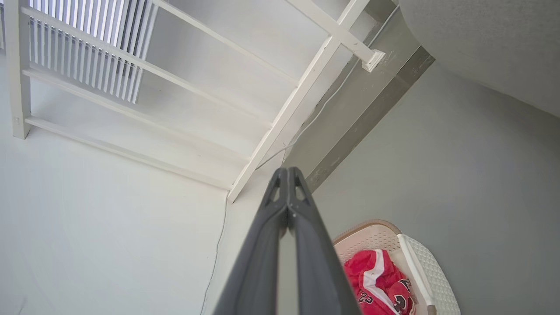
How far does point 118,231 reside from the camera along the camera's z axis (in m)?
0.864

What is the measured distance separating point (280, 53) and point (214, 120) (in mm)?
441

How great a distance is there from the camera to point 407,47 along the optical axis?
622 millimetres

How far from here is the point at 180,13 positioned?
23.58 inches

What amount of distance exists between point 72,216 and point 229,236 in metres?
0.631

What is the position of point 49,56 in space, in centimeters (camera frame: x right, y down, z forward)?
(-77.1, -33.8, 67.9)

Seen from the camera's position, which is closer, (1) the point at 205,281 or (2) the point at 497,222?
(2) the point at 497,222

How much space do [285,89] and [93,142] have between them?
0.829 m

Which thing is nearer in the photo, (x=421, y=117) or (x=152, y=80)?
(x=421, y=117)

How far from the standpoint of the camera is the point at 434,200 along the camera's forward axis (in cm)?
46.9

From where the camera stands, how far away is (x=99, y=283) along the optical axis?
2.690ft

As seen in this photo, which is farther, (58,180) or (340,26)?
(58,180)

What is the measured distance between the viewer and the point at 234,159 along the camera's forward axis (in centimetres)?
110.0

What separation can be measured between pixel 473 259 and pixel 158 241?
1056 mm

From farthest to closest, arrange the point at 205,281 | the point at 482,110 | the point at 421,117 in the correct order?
the point at 205,281, the point at 421,117, the point at 482,110

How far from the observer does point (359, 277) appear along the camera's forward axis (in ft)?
1.524

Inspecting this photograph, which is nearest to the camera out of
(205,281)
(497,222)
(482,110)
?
(497,222)

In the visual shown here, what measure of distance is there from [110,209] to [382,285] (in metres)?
0.994

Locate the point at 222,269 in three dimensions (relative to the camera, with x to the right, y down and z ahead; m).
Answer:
(-0.275, 0.553, 1.045)

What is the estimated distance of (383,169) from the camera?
622mm

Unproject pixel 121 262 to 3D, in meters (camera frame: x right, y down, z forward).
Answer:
(-0.647, 0.436, 0.861)

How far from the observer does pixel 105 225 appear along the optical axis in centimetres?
84.5

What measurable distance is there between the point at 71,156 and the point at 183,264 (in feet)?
2.101
